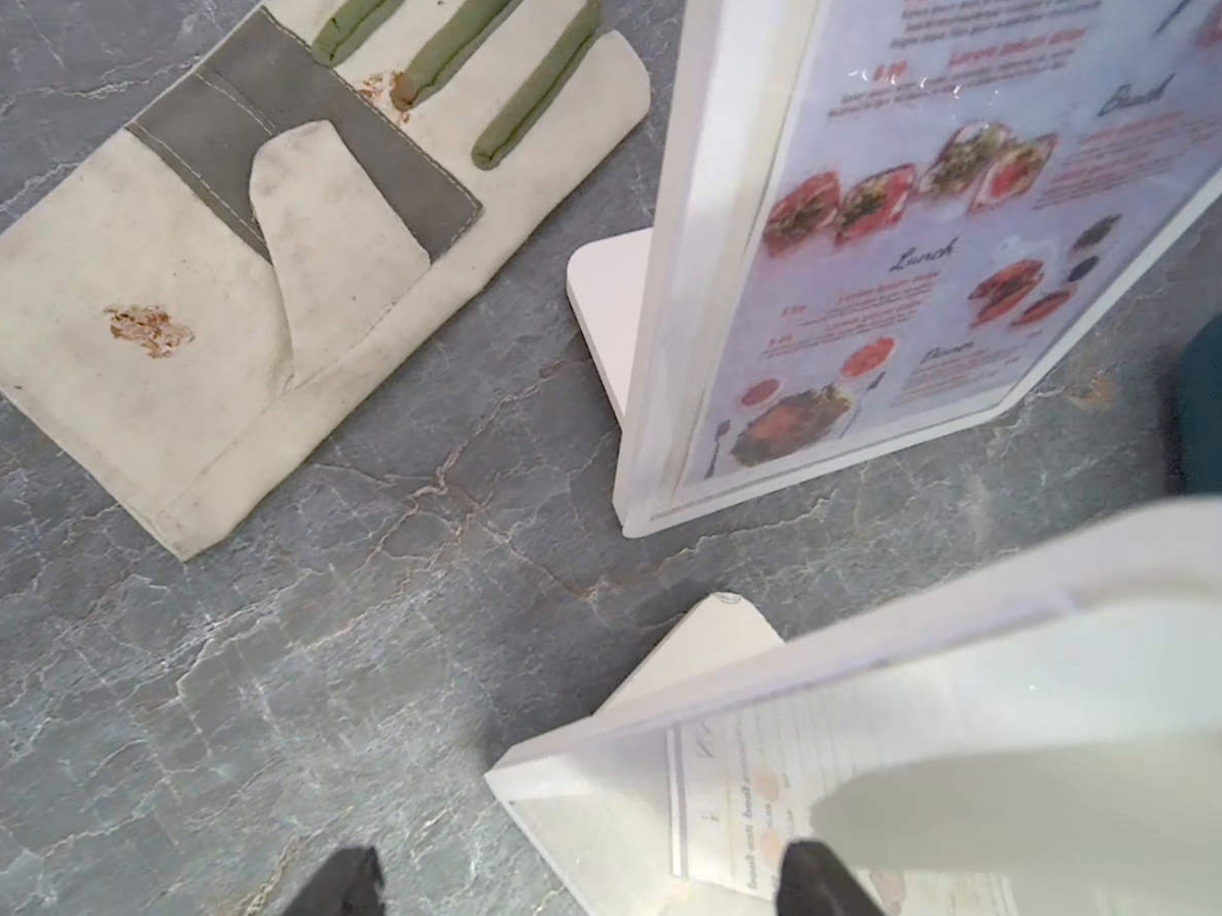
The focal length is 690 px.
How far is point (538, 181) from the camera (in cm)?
27.4
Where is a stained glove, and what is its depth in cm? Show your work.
Location: (201, 300)
Opposite edges: (184, 79), (429, 333)
Size in pixels = √((429 - 184)² + (333 - 79)²) = 353 px
True size ≈ 13.5 cm
Distance from the camera = focal length × true size / size in pixels = 690 × 13.5 / 353 = 26.4 cm
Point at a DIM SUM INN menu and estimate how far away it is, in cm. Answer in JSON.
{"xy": [1057, 50], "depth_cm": 12.8}
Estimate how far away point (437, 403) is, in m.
0.26
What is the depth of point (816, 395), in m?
0.21
